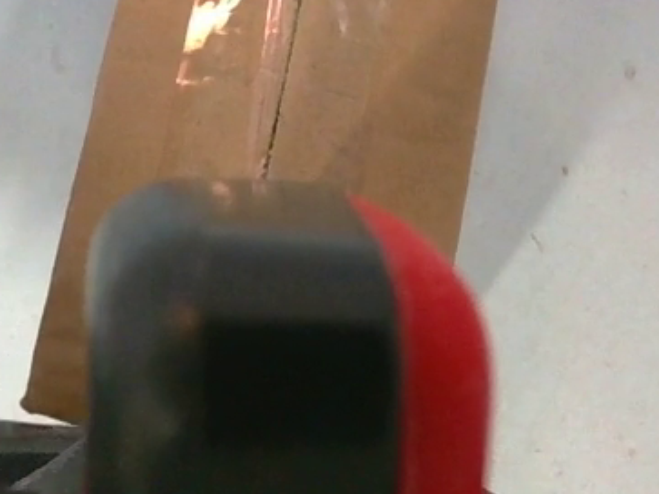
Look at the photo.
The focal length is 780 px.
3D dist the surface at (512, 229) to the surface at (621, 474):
10 centimetres
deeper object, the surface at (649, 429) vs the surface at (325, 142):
the surface at (649, 429)
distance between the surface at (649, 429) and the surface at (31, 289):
25 centimetres
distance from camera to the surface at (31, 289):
31 centimetres
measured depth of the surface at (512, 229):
31 centimetres
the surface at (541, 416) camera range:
30 centimetres
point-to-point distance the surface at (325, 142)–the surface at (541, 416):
16 centimetres
